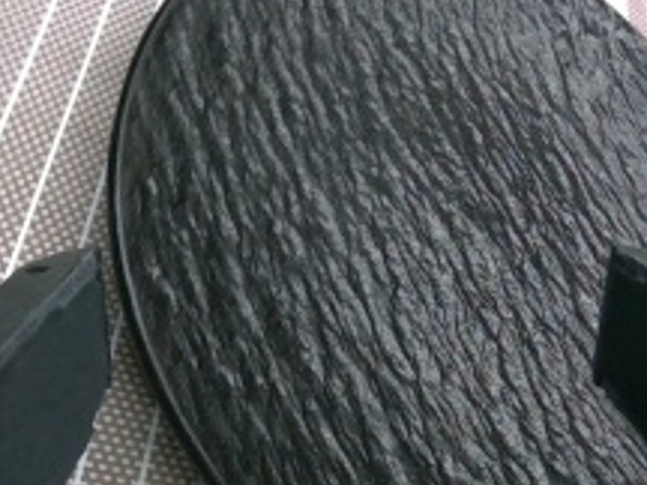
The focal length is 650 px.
- How much is the distance from the plate at [447, 238] to the surface at [576, 393]?
1. 0.055 m
2. 0.032 m
3. 0.018 m
- 1
- How much is the distance from the surface at [531, 28] to the surface at [85, 13]?
1. 0.093 m
2. 0.142 m
3. 0.331 m
4. 0.217 m
- 2
- How much is the distance from the surface at [91, 453] to the surface at [253, 73]?
1. 0.099 m
2. 0.068 m
3. 0.033 m
4. 0.047 m
- 1
- How much is the distance from the surface at [259, 369] to the surface at [211, 441]?
- 0.020 m
- Range to the surface at [211, 441]?
1. 0.060 m
2. 0.124 m
3. 0.029 m
4. 0.258 m
- 2
- Can you tell if the surface at [91, 453] is closer to the camera than the plate at [447, 238]?
1. No
2. Yes
- 2
- which one is more distant the surface at [85, 13] or the surface at [531, 28]
1. the surface at [531, 28]
2. the surface at [85, 13]
- 1
